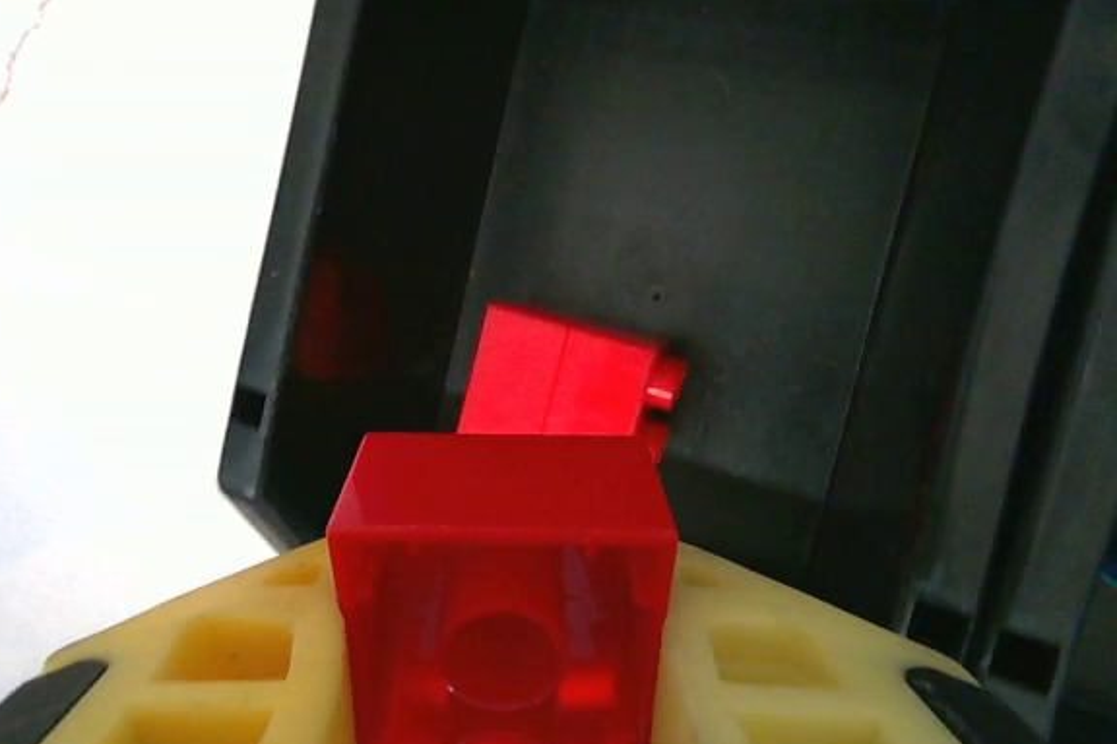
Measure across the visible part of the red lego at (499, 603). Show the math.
Physical span ≈ 2.9 cm
Opposite edges: (340, 603), (668, 603)
Span in the image = 668 - 340 = 328 px
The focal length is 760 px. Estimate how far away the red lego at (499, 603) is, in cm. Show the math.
Depth = focal length * physical span / span in the image = 760 * 2.9 / 328 = 6.7 cm
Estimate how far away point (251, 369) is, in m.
0.14
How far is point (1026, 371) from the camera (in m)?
0.10
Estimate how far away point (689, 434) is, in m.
0.18
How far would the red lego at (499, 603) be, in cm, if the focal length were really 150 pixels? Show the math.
Depth = focal length * physical span / span in the image = 150 * 2.9 / 328 = 1.3 cm
